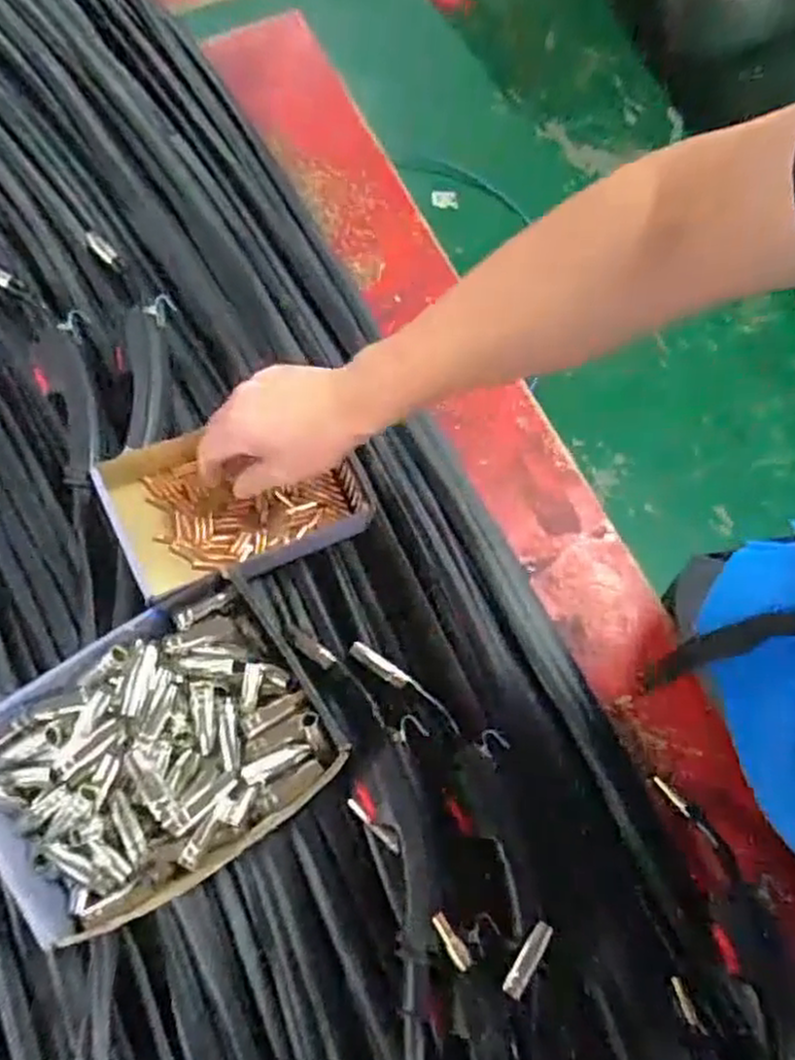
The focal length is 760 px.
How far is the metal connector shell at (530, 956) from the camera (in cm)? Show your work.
Endpoints: (548, 923), (509, 997)
Actual size ≈ 6.0 cm
Size in the image = sqrt((548 - 509)^2 + (997 - 923)^2) = 84 px
Distance from the camera = focal length * actual size / size in the image = 760 * 6.0 / 84 = 54.3 cm
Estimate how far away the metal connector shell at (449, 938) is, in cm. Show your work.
Endpoints: (436, 913), (467, 970)
Actual size ≈ 4.0 cm
Size in the image = sqrt((467 - 436)^2 + (970 - 913)^2) = 65 px
Distance from the camera = focal length * actual size / size in the image = 760 * 4.0 / 65 = 46.8 cm
